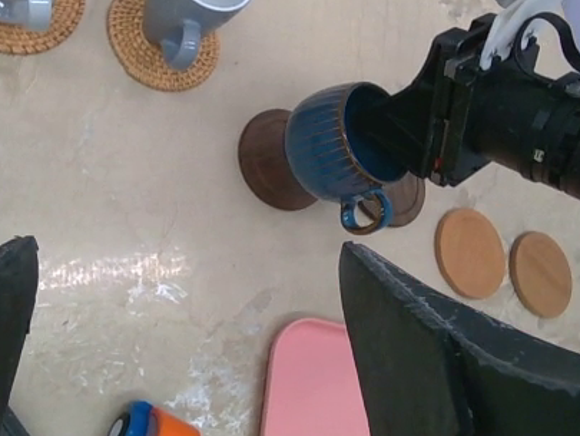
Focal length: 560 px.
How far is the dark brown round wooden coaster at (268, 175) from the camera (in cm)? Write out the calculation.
Physical size ~ 8.5 cm
Edge pixels: (257, 115), (285, 209)
Apparent size = sqrt((285 - 257)**2 + (209 - 115)**2) = 98 px
Depth = focal length * physical size / apparent size = 560 * 8.5 / 98 = 48.6 cm
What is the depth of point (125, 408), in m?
0.377
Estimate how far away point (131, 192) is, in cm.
42.0
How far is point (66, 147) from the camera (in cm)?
40.8
